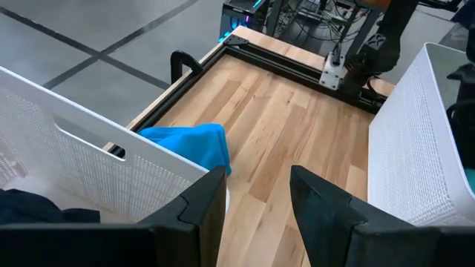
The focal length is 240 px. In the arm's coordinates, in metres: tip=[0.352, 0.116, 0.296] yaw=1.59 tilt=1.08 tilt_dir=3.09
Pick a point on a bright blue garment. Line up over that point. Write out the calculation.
Bright blue garment: pixel (192, 144)
Going straight down, the gripper lands: below the image
Error right in the image ≈ -0.064 m
Error up in the image ≈ 0.213 m
Image right, in the arm's axes = (cos(yaw), sin(yaw)) = (cos(1.59), sin(1.59)) = (-0.019, 1.000)
Image up, in the arm's axes = (-sin(yaw), cos(yaw)) = (-1.000, -0.019)
Move = error right * image right + error up * image up = -0.064 * (-0.019, 1.000) + 0.213 * (-1.000, -0.019) = (-0.212, -0.068) m
Target = tip + move = (0.352, 0.116) + (-0.212, -0.068) = (0.140, 0.048) m
Length of the move = sqrt((-0.212)^2 + (-0.068)^2) = 0.223 m
Lined up already (within 0.02 m)? 0.223 >= 0.02, so no
